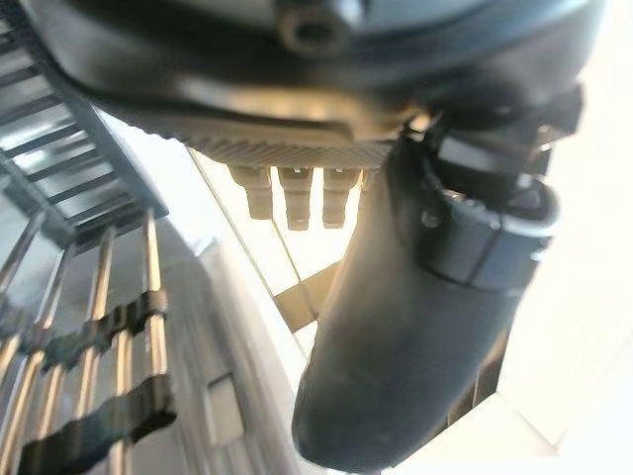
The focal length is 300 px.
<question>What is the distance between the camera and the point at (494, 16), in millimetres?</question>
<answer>43</answer>
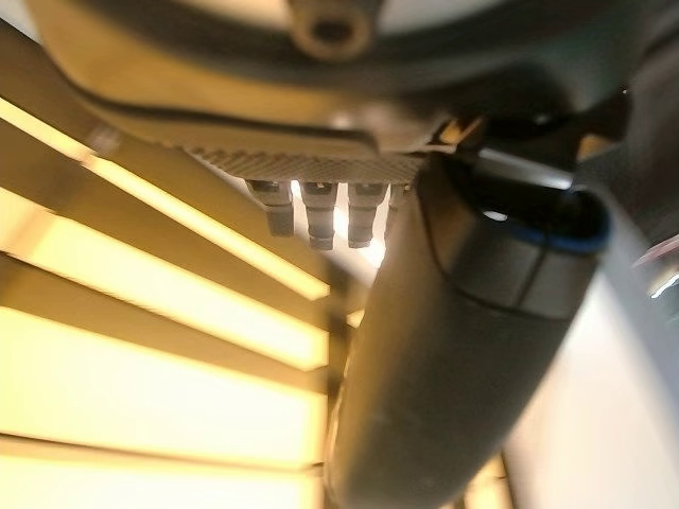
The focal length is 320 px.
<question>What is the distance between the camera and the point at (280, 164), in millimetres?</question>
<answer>82</answer>
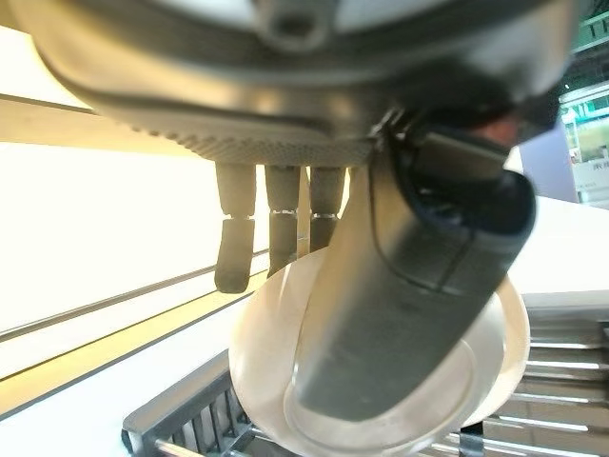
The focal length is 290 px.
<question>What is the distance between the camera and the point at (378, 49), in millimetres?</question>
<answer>46</answer>
